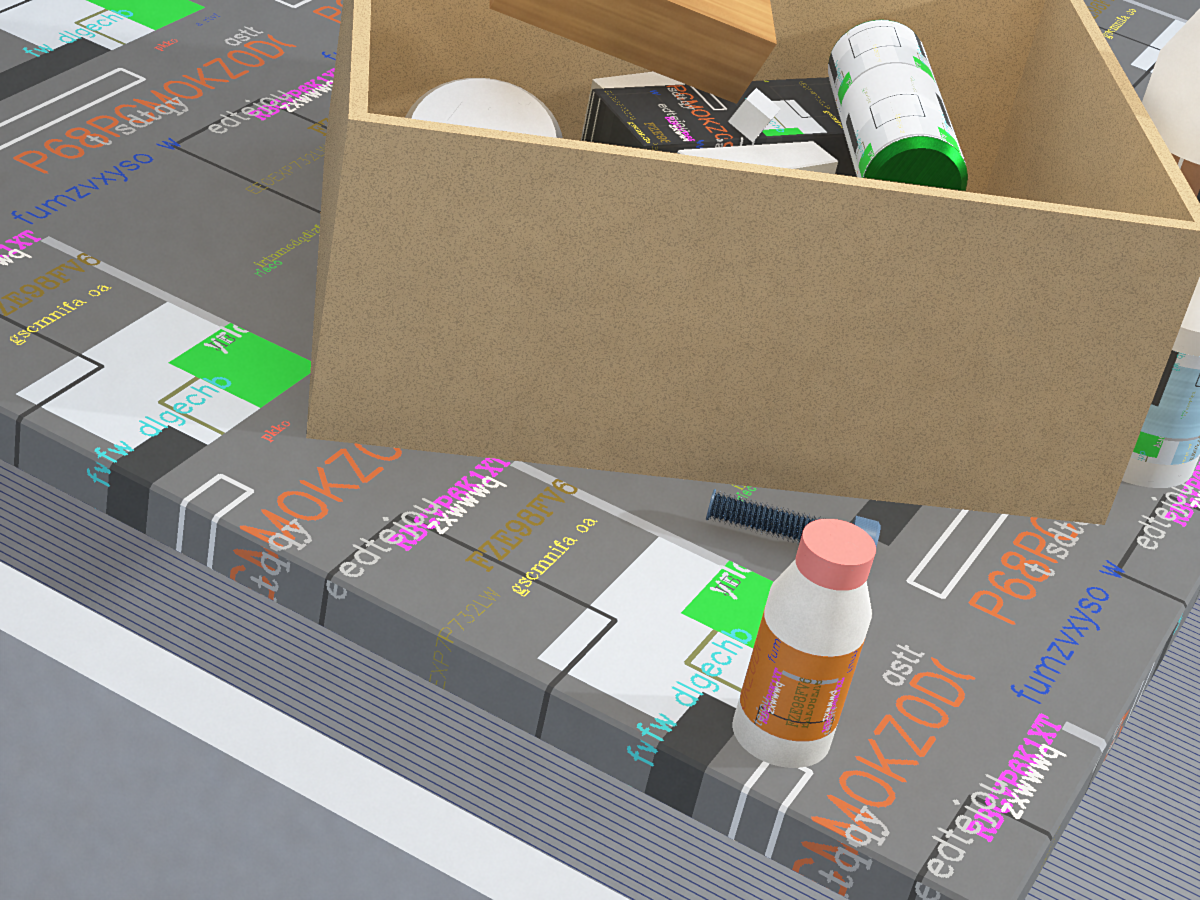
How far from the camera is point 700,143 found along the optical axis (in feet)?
3.893

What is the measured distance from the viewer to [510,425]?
1.089 metres

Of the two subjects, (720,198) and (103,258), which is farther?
(103,258)

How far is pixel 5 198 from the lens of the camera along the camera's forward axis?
3.981 ft

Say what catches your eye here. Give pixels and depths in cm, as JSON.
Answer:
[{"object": "can", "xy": [894, 108], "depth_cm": 114.9}, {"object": "bottle", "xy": [807, 647], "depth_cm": 91.9}]

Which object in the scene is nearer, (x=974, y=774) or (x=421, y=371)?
(x=974, y=774)

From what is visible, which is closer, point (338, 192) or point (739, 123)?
point (338, 192)

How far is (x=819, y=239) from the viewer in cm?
104.1

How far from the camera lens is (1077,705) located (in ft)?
3.361

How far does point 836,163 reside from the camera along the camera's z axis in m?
1.207

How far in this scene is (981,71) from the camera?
1322mm

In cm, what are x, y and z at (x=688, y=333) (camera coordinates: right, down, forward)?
(4.1, -5.4, 106.5)

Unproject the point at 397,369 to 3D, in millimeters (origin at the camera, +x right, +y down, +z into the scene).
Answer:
(-94, -38, 1066)

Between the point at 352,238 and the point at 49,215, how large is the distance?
25.8 centimetres

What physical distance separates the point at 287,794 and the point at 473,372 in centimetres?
54.6

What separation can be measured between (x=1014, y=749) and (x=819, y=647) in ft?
0.419

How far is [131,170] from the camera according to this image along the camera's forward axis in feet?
4.139

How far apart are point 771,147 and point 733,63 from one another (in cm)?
5.0
